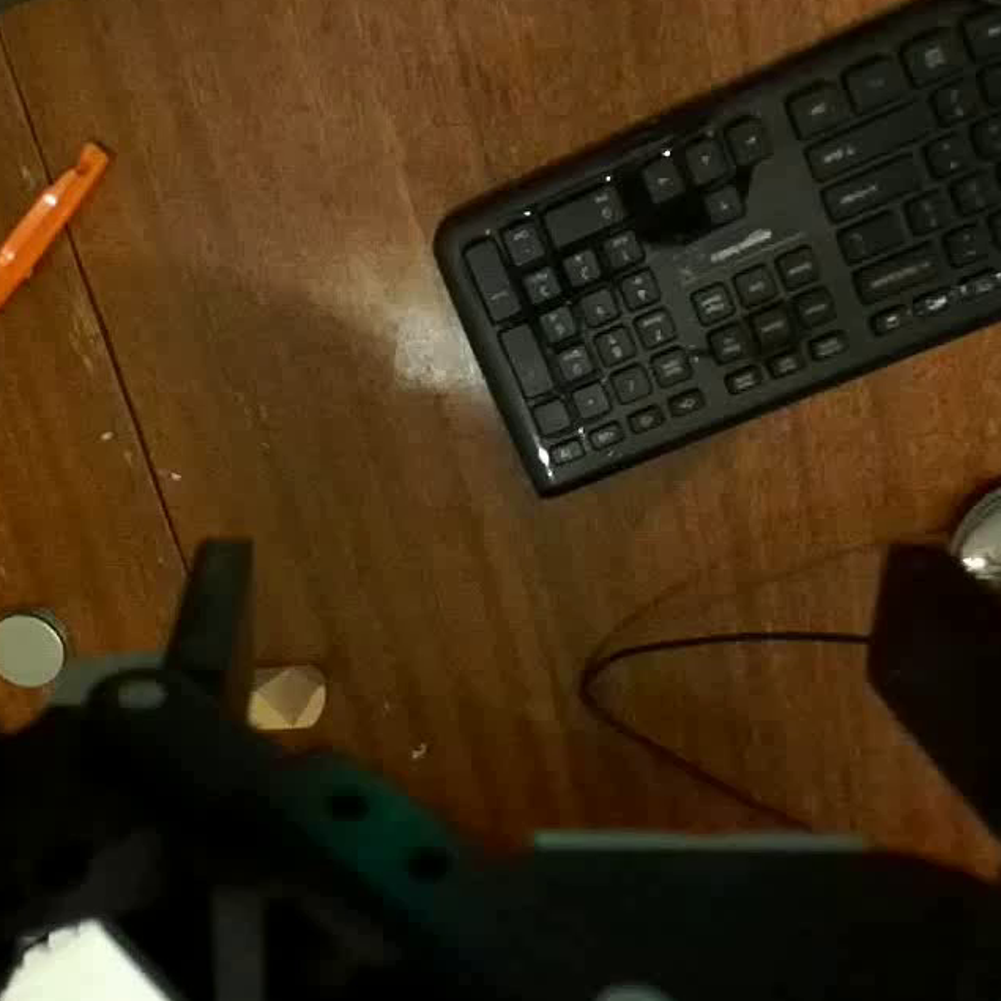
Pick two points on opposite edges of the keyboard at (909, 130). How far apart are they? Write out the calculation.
Actual size ≈ 14.0 cm
Opposite edges: (866, 22), (988, 325)
Size in the image = √((988 - 866)² + (325 - 22)²) = 327 px
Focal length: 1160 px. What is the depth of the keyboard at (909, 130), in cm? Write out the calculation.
Distance = focal length · actual size / size in the image = 1160 · 14.0 / 327 = 49.7 cm
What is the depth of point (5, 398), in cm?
57.9
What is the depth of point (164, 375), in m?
0.56
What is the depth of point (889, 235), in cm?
49.4
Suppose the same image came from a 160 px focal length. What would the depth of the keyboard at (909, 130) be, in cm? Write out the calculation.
Distance = focal length · actual size / size in the image = 160 · 14.0 / 327 = 6.9 cm
